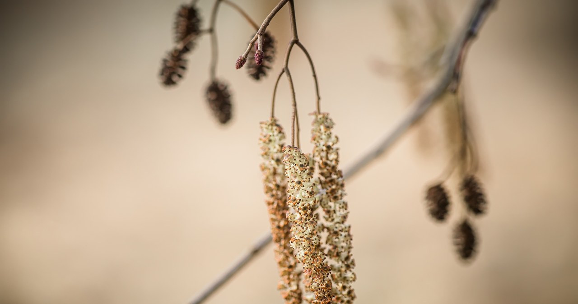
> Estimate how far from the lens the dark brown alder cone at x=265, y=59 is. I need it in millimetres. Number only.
141
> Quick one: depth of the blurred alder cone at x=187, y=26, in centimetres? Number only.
16
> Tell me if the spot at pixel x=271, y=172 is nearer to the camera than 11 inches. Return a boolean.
true
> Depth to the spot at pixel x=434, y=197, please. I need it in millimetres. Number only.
196
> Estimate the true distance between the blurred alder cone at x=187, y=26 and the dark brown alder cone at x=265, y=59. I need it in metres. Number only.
0.04
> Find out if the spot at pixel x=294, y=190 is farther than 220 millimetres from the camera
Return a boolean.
false
